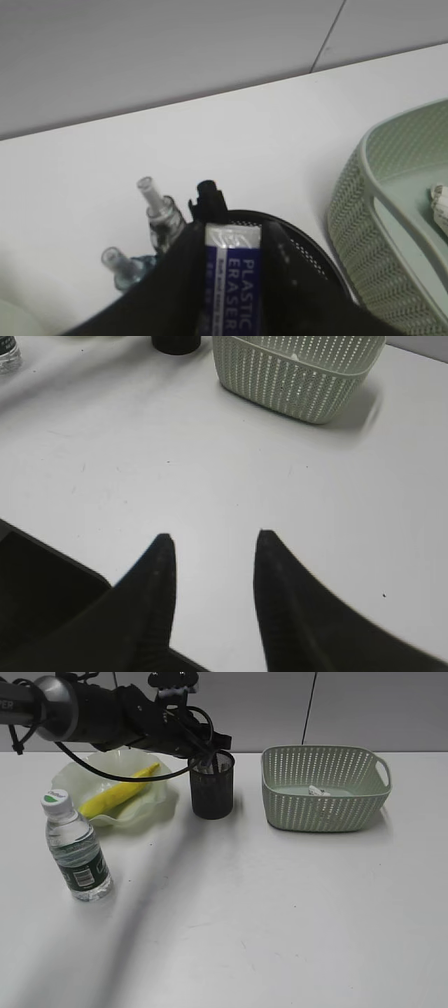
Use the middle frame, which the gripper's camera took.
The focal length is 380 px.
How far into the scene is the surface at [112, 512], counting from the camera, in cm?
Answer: 39.4 cm.
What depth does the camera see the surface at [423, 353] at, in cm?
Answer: 61.6 cm.
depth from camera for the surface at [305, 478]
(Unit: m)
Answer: 0.439 m.
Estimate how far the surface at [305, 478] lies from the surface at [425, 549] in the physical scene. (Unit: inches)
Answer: 5.6 in.
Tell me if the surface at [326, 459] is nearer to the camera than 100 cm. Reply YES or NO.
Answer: YES.
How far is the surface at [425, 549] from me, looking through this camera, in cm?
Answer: 39.6 cm.
